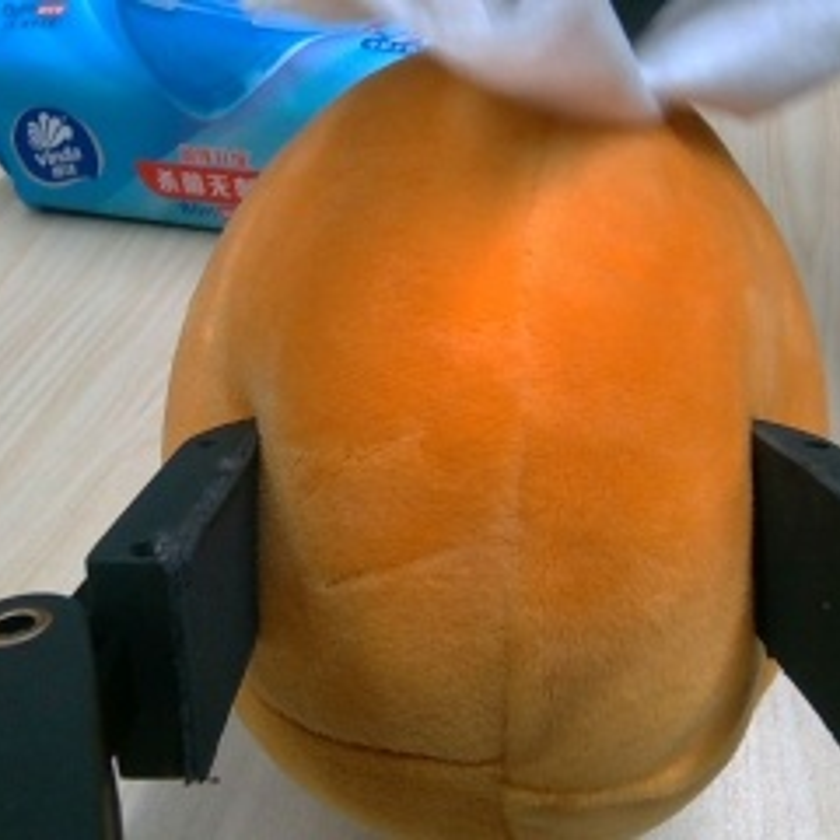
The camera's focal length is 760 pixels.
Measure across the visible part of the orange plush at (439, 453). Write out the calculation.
Actual span ≈ 7.5 cm
Opposite edges: (170, 396), (752, 520)
Span in pixels = √((752 - 170)² + (520 - 396)²) = 595 px
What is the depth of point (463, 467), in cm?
7.4
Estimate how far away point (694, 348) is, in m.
0.080
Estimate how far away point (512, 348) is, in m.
0.075
